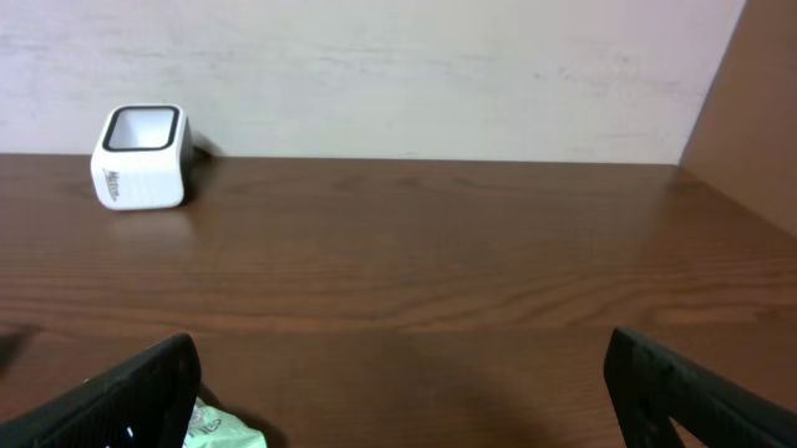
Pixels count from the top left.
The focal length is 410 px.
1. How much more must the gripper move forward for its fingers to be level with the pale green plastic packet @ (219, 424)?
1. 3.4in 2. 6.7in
1. 3.4in
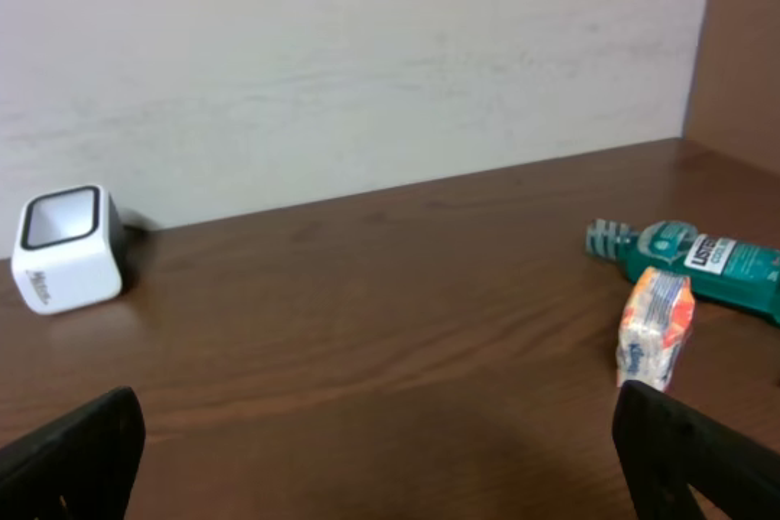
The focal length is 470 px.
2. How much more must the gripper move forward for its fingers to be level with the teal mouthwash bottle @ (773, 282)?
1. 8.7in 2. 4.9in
1. 8.7in
